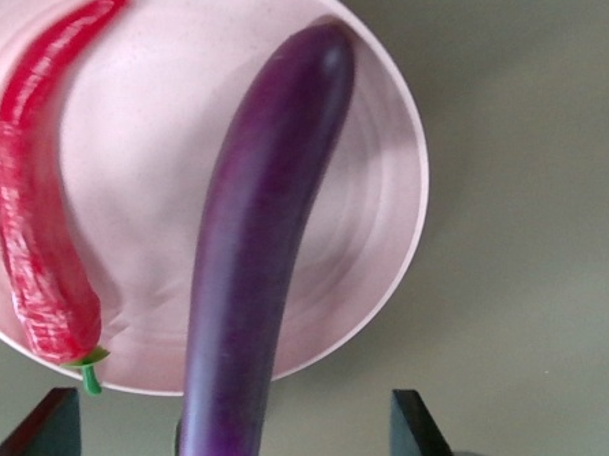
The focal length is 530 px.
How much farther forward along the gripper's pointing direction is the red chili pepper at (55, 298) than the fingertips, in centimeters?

~5.0 cm

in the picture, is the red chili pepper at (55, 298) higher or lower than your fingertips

higher

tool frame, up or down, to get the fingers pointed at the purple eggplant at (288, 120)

up

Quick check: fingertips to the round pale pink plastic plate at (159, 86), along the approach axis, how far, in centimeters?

~4.3 cm

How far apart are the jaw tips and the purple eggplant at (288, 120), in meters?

~0.089 m

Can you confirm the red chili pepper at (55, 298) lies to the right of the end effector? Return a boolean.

false

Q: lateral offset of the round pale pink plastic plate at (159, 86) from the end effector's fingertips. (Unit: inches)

left 1.2 in

